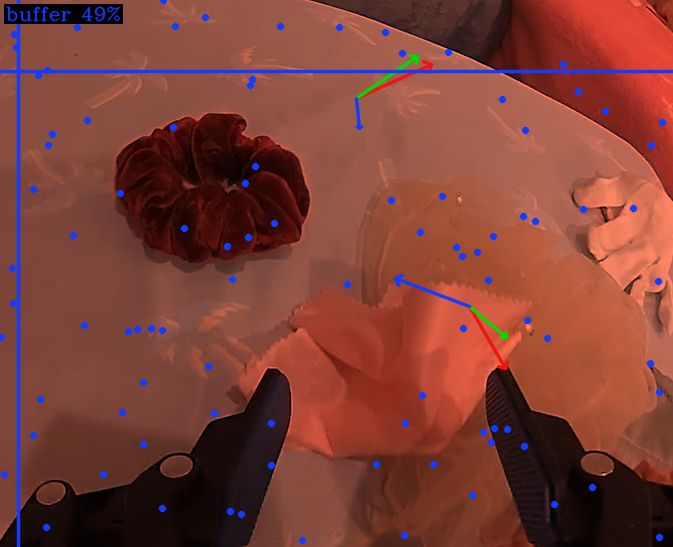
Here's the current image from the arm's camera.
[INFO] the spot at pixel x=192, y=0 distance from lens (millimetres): 270
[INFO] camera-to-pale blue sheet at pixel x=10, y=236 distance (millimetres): 155
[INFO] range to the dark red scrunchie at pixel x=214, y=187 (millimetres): 166
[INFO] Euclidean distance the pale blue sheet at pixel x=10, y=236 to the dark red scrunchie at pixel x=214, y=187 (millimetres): 94
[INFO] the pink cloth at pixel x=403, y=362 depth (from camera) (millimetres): 143
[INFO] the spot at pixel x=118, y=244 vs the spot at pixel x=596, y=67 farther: spot at pixel x=596, y=67
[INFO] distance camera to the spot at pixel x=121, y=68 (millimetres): 218
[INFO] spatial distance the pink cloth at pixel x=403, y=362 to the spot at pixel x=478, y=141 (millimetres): 190
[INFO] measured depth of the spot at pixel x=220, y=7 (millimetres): 272
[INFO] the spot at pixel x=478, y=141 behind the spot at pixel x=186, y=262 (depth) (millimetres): 102
